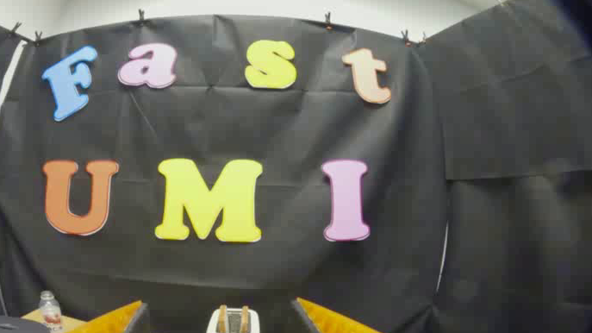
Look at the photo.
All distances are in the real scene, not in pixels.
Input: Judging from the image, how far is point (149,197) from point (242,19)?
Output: About 976 mm.
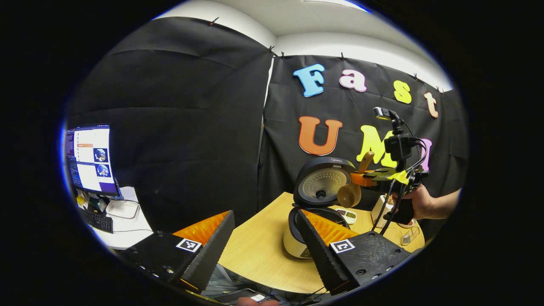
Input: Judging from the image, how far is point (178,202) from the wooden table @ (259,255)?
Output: About 556 mm.
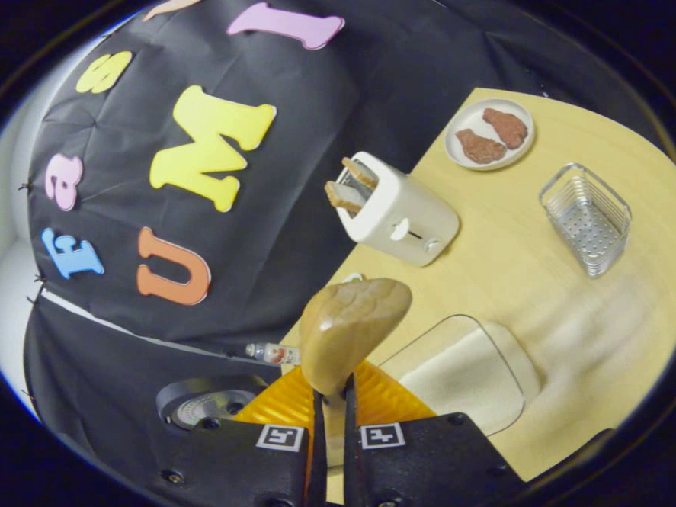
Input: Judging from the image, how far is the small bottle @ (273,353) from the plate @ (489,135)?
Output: About 762 mm.
